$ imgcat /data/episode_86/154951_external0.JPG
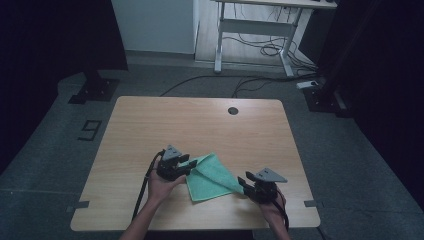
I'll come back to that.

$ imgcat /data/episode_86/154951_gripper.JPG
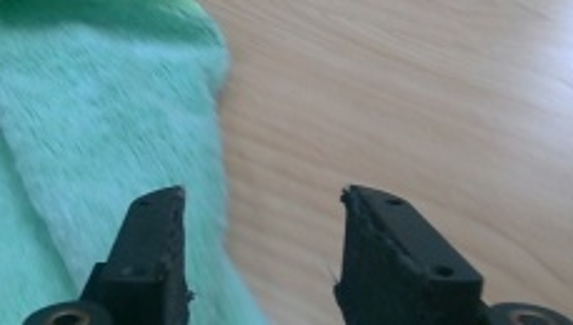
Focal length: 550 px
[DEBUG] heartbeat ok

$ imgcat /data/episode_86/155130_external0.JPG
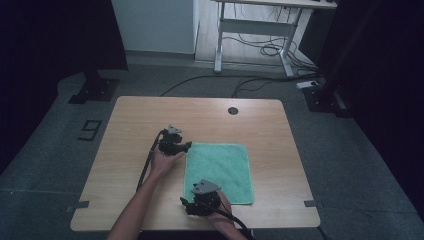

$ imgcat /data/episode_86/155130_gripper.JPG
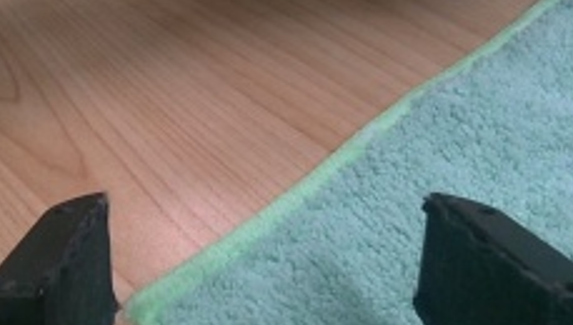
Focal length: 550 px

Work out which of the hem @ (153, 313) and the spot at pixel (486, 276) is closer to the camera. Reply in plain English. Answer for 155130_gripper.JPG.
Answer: Closer: the spot at pixel (486, 276)
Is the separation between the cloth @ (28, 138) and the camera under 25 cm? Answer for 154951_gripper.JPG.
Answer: yes
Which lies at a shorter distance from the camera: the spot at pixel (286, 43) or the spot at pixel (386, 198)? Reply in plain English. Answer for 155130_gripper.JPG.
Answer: The spot at pixel (386, 198), it seems.
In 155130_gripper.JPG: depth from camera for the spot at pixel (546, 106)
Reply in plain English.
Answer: About 17.2 cm.
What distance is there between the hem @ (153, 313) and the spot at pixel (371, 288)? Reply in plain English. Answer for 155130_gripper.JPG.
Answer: That's roughly 5.1 cm.
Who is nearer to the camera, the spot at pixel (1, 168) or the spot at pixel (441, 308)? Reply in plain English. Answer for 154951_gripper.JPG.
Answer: The spot at pixel (441, 308).
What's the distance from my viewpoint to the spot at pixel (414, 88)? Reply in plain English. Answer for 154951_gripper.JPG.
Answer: It's about 25.3 cm away.
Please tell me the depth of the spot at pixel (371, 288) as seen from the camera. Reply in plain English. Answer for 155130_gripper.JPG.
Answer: Maybe 12.8 cm.
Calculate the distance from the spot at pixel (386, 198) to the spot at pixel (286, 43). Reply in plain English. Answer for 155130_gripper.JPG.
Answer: roughly 6.8 cm
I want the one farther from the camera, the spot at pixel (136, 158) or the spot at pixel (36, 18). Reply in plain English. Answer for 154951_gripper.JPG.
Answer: That's the spot at pixel (36, 18).
